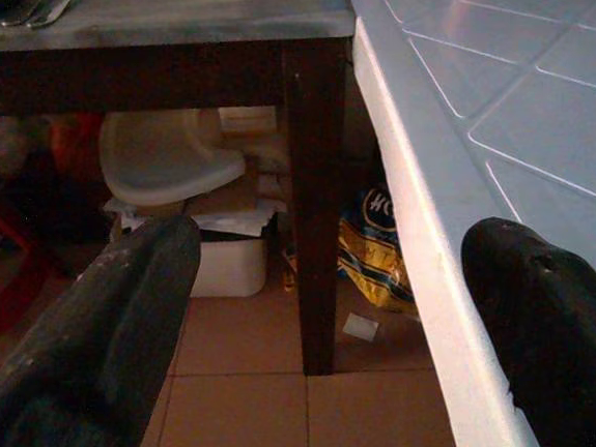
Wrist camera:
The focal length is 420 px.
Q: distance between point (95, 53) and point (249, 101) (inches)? 5.5 in
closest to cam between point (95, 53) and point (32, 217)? point (95, 53)
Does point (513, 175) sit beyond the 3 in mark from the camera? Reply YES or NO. YES
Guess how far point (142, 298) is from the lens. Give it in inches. 2.8 in
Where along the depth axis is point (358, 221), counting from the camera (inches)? 31.9 in
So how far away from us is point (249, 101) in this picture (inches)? 16.1 in
